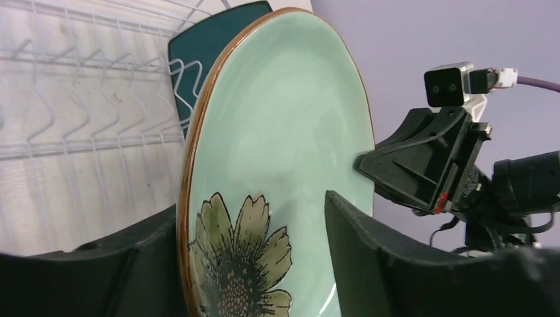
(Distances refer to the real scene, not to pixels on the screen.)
line length the spot at pixel (314, 253) to the spot at pixel (59, 166)	0.325 m.
line length the spot at pixel (170, 302) to the spot at pixel (506, 232)	0.347 m.
line length the spot at pixel (16, 65) to the spot at pixel (139, 111)	0.137 m.
camera depth of the spot at pixel (170, 302)	0.086 m.
depth at the spot at pixel (16, 65)	0.319 m.
the spot at pixel (59, 166) z distance from camera	0.336 m.
